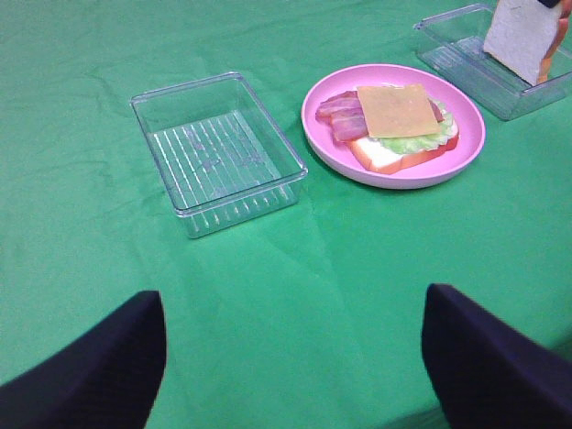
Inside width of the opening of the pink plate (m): 0.201
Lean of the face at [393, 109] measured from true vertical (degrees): 87
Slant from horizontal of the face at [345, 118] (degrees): 14
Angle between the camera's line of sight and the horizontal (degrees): 50
